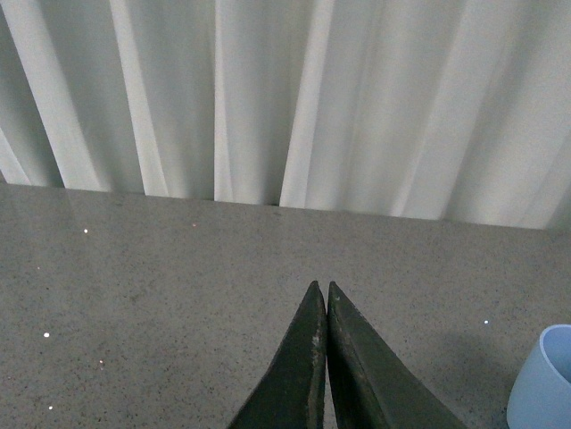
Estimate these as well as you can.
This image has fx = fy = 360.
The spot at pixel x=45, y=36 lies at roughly 49 cm from the camera.
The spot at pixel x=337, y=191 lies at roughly 63 cm from the camera.
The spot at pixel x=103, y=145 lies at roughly 61 cm from the camera.
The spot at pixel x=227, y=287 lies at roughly 47 cm from the camera.
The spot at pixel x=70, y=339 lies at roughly 39 cm from the camera.
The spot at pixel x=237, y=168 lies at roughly 60 cm from the camera.
